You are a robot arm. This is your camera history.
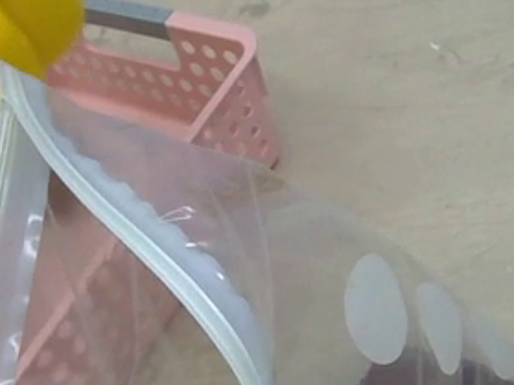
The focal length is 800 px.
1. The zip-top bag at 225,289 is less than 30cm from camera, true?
Yes.
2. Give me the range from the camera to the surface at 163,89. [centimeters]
~48.8cm.
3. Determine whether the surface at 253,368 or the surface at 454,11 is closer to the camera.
The surface at 253,368.
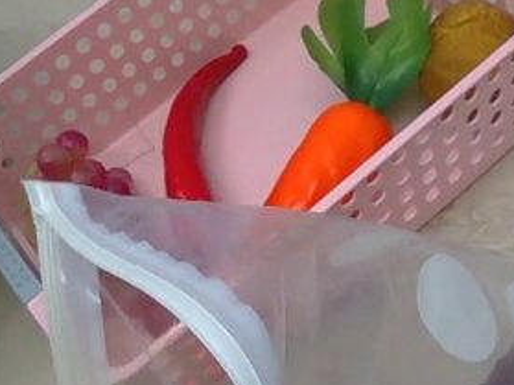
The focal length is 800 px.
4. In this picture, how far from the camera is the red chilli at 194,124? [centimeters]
~46.7cm.
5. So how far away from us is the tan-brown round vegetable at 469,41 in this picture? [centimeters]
~40.3cm.
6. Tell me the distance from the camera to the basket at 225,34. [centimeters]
~51.4cm.
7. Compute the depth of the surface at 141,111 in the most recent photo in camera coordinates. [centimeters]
~50.4cm.
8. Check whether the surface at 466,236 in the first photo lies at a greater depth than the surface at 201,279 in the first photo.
Yes.
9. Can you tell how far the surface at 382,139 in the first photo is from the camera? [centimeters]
~45.9cm.
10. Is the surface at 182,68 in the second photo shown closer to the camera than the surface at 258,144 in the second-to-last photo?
No.
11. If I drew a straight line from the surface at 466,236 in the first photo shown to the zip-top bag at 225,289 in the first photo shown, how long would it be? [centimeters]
~28.5cm.
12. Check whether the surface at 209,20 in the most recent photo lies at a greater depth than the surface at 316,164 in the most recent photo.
Yes.
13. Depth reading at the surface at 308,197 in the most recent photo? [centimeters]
~39.0cm.
